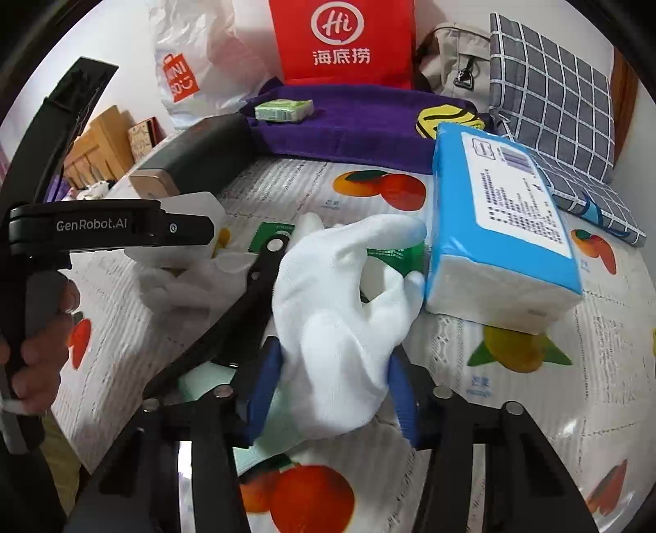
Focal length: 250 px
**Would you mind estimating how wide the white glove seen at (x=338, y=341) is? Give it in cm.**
6.4 cm

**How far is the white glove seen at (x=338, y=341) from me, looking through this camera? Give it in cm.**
10.9 cm

